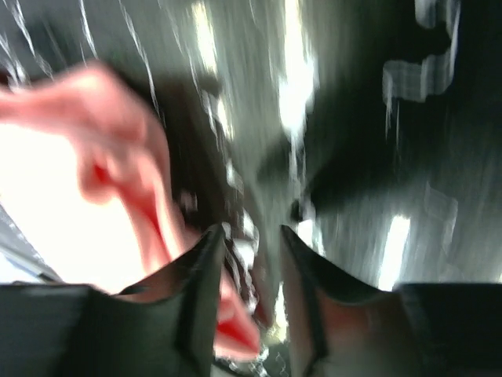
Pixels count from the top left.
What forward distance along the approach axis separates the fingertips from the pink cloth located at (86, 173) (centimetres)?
approx. 1.3 centimetres
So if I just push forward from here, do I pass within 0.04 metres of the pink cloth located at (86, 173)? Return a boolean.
false
